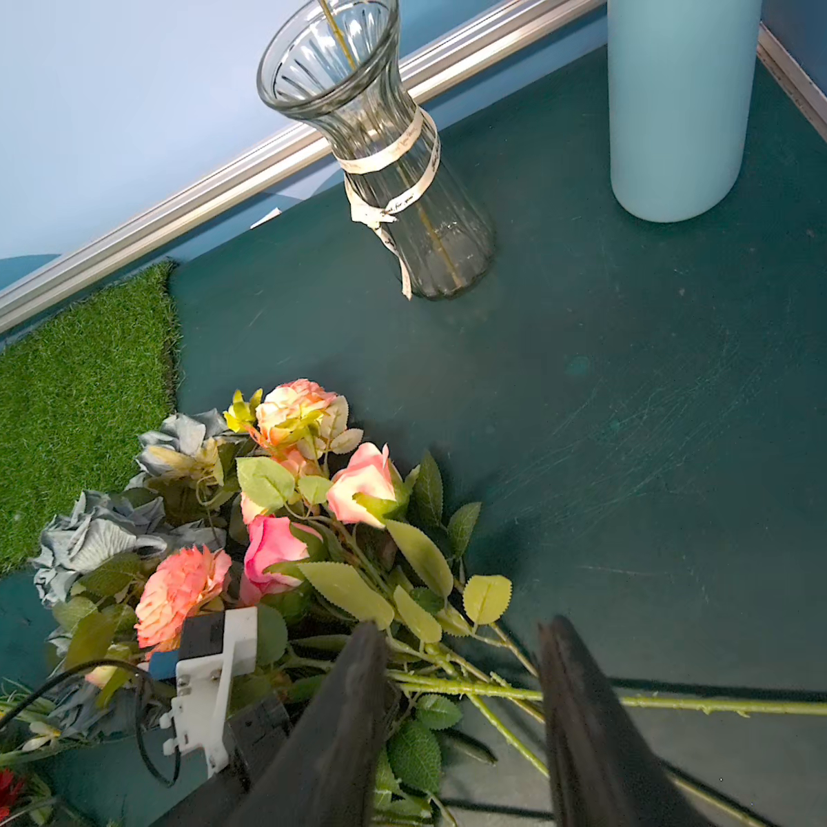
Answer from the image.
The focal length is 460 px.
Measuring distance in pixels from the image's bottom edge, which of the light-blue vase or the pink rosebud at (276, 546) is closer?
the pink rosebud
Slicing the image top to bottom at a point between the light-blue vase and the pink flower at (188, 578), would the light-blue vase be in the left or right half?
right
If the gripper closed right now aiming at the light-blue vase, on which side of the gripper, from the camera's view, would the light-blue vase be left behind, right or left?
right
Suppose the image were accidentally flipped left-to-right. On which side of centre would the pink flower at (188, 578) then be, right or left?
right
Pulling the pink rosebud toward the side edge of the photo it's farthest from: right or left?
right
To crop the pink flower at (188, 578) out of the photo while keeping the light-blue vase, which edge should you trim from: bottom or top?
bottom
